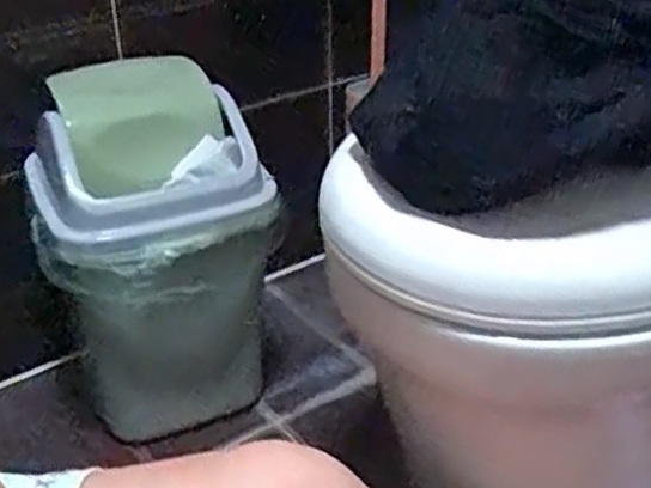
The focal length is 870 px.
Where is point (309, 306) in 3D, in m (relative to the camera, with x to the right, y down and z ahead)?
(-0.023, 0.089, 1.222)

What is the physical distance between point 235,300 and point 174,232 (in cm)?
14.5

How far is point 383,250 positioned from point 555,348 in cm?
12.5

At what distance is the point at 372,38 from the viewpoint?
1200mm

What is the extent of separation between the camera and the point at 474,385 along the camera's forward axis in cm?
57.4

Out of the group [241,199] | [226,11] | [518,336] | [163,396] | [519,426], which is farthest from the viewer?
[226,11]

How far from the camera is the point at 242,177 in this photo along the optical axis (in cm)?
91.0

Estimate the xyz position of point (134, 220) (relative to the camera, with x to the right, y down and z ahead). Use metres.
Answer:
(-0.189, -0.023, 0.860)

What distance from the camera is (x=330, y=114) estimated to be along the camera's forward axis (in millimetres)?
1223

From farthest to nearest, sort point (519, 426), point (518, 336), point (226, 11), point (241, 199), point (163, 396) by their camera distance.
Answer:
point (226, 11) > point (163, 396) > point (241, 199) > point (519, 426) > point (518, 336)

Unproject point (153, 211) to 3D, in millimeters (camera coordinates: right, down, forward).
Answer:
(-172, -33, 869)

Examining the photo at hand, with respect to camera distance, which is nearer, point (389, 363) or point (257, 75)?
point (389, 363)

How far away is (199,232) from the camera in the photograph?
2.871 feet

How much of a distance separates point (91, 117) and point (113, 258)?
0.170m

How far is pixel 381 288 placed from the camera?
57.6 centimetres

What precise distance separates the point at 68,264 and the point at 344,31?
0.538m

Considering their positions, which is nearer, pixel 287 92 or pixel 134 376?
pixel 134 376

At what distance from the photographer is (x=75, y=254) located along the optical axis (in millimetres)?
833

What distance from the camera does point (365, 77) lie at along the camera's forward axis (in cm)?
121.4

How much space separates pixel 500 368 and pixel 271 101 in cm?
75.0

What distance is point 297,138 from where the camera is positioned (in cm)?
121.6

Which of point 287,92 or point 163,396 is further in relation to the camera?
point 287,92

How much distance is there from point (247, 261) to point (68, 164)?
218 mm
